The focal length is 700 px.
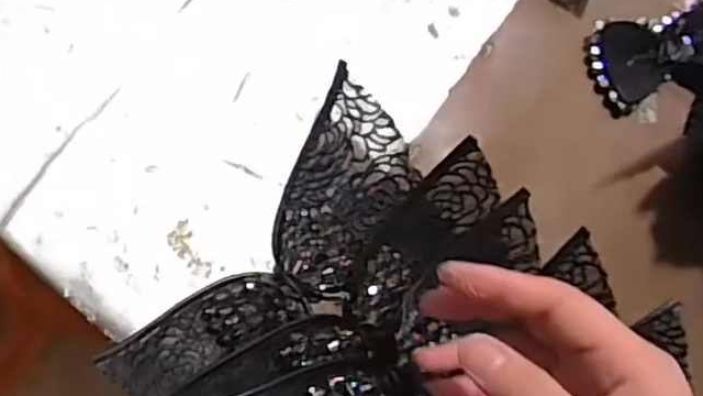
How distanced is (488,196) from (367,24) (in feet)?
0.43

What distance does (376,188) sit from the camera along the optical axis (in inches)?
15.68

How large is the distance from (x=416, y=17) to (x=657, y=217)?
0.601 ft

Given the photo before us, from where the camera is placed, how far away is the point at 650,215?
0.45m

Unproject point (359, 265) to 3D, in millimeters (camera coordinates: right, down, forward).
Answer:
(3, 37, 382)

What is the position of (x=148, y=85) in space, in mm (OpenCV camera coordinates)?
(-116, -64, 389)

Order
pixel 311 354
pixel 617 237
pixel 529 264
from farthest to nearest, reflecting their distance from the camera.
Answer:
pixel 617 237, pixel 529 264, pixel 311 354

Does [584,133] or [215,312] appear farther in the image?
[584,133]

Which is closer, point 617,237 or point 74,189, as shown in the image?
point 74,189

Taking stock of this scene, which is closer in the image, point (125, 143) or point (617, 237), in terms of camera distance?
point (125, 143)

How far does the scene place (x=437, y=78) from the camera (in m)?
0.43

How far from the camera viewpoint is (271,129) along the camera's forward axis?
404 mm

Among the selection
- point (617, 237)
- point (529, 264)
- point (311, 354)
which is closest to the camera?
point (311, 354)

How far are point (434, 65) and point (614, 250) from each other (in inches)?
5.90

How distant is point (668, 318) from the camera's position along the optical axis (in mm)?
395

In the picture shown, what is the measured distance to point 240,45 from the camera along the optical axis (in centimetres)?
40.9

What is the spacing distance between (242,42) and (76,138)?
0.364 feet

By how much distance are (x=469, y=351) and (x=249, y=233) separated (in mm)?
148

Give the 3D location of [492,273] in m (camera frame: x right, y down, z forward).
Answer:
(0.055, 0.031, 0.298)

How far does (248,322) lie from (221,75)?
0.14 metres

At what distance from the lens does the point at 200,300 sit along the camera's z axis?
0.36m

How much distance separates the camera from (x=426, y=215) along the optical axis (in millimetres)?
394

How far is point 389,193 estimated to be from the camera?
39.7 cm
